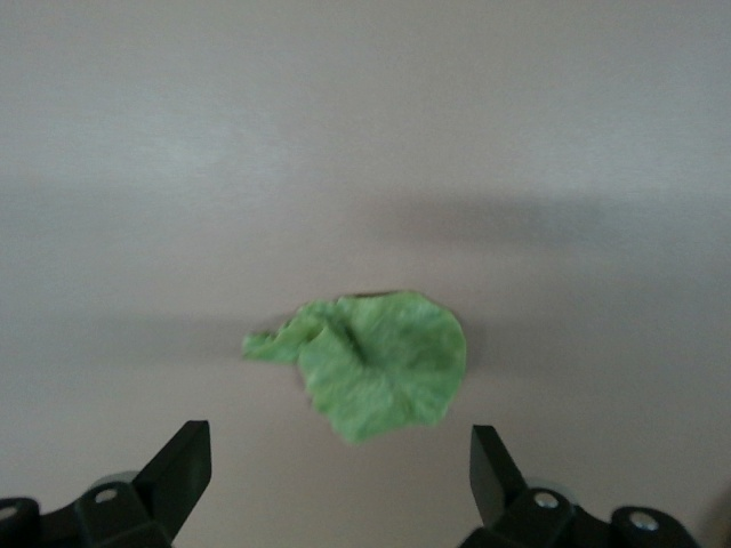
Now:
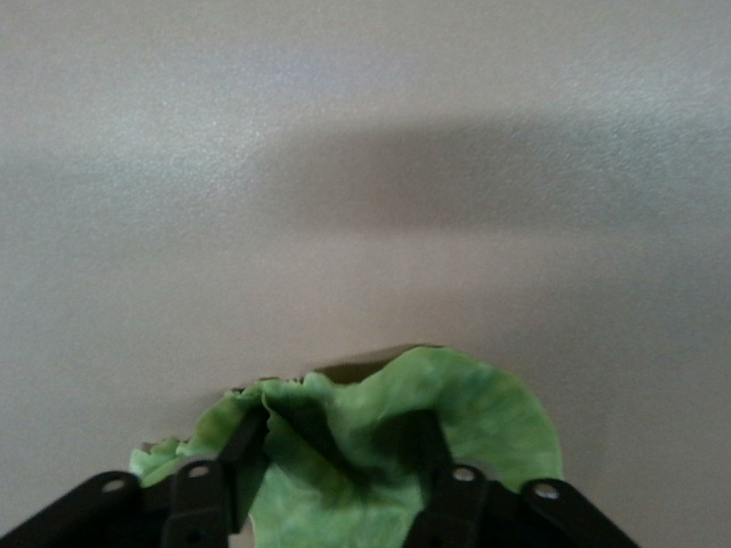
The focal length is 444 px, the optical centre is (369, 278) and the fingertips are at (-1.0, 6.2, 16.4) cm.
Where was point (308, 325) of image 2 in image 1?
[343, 276]
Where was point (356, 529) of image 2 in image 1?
[359, 378]
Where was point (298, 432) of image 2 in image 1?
[335, 333]
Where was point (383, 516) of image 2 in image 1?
[372, 373]
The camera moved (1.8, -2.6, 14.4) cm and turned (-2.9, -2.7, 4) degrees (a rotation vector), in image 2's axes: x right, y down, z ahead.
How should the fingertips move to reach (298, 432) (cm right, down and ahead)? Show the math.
In image 1: (335, 333)
Lens distortion: small
With the camera's turn undone = (335, 333) rotated by (2.9, 2.7, -4) degrees = (359, 312)
Parallax in y = 312 - 432 = -120 px
Pixels from centre = 312 - 278 = 34 px
Depth = (focal length · move down - pixels from centre · move ahead) / parallax = (444 · (-2.6) - 34 · 14.4) / (-120) = (-1154.4 - 489.6) / (-120) = -1644 / (-120) = 13.7 cm
Right of the camera = (x - centre x) · depth / focal length = (298 - 369) · 13.7 / 444 = -2.2 cm
Down from the camera = (y - centre y) · depth / focal length = (432 - 278) · 13.7 / 444 = 4.8 cm
Offset = (right, down, depth) - fingertips = (-2.2, 4.8, 13.7) - (-1.0, 6.2, 16.4) = (-1.2, -1.4, -2.7) cm
Between the fingers? maybe
